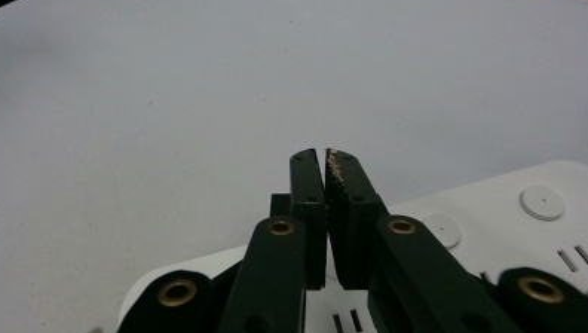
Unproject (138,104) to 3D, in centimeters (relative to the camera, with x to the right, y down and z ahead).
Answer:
(-12.0, -4.8, 24.9)

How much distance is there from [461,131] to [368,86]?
2.67 inches

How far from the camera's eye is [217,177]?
0.642ft

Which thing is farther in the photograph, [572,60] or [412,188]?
[572,60]

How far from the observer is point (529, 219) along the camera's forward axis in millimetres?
124

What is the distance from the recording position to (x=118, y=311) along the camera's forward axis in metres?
0.156

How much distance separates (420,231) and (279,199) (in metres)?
0.039

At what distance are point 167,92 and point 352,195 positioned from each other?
219 mm

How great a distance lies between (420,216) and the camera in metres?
0.131

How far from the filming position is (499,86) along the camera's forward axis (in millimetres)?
208

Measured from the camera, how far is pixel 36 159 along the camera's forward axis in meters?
0.228

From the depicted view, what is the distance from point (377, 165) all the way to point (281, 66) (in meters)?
0.119

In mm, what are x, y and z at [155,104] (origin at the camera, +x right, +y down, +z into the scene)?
(-106, -47, 247)

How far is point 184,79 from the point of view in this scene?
0.261 meters

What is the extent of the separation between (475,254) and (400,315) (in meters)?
0.072

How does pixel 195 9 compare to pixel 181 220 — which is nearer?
pixel 181 220

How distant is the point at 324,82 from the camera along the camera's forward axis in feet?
0.769

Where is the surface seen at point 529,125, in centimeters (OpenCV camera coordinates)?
(13.7, -2.4, 18.6)

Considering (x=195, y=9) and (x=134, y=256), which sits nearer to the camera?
(x=134, y=256)

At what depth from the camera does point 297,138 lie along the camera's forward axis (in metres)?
0.205

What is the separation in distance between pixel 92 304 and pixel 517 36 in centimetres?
32.2

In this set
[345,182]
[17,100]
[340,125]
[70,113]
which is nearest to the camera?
[345,182]

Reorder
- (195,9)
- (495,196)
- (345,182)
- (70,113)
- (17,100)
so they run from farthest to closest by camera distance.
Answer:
(195,9), (17,100), (70,113), (495,196), (345,182)
